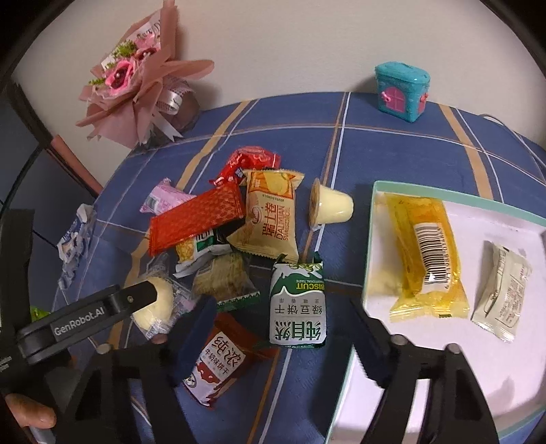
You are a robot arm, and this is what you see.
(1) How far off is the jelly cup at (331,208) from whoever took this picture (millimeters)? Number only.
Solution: 178
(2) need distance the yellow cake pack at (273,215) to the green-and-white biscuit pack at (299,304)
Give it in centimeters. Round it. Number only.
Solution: 8
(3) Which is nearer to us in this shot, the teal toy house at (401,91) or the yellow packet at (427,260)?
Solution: yellow packet
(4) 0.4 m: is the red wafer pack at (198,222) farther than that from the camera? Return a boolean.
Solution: false
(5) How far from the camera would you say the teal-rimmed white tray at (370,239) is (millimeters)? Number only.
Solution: 150
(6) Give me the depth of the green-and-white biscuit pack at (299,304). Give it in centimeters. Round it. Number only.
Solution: 14
